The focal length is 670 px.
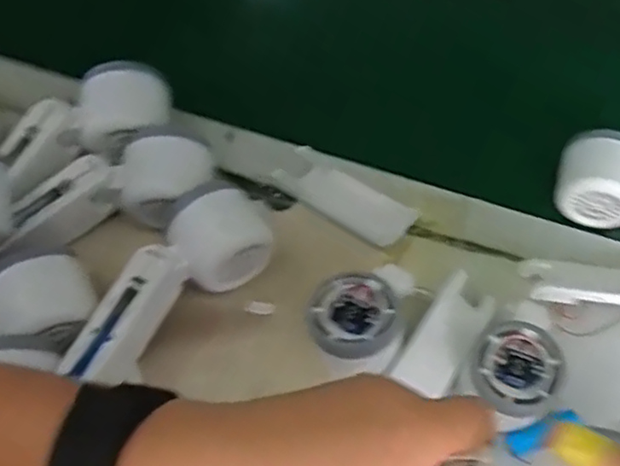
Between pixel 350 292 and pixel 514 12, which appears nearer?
pixel 350 292

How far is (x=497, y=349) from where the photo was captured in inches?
15.64

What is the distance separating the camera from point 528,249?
1.569 ft

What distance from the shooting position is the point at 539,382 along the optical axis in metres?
0.386

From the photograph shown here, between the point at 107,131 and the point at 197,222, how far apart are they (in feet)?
0.330

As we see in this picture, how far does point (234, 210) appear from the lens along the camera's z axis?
43.8 cm

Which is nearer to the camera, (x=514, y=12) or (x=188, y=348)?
(x=188, y=348)

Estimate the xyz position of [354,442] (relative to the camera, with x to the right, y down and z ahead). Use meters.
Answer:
(0.017, 0.077, 0.242)

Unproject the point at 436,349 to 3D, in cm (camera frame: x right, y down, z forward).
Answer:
(8.3, 7.6, 42.6)

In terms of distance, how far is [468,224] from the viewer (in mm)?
488

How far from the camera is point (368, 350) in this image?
397 millimetres

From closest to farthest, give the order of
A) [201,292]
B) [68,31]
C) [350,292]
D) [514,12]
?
[350,292], [201,292], [514,12], [68,31]

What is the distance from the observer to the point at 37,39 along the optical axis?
942 millimetres

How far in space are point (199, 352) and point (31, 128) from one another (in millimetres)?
187

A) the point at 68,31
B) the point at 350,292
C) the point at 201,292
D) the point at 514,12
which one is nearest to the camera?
the point at 350,292

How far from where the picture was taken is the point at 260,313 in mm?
462

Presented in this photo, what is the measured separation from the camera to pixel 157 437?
248mm

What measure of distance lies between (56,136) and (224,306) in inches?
6.36

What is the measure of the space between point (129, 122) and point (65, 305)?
138 mm

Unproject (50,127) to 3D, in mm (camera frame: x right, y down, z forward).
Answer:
(-170, -69, 483)

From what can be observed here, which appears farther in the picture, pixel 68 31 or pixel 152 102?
pixel 68 31

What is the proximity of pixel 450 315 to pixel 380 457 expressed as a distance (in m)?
0.201

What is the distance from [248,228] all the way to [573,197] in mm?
238
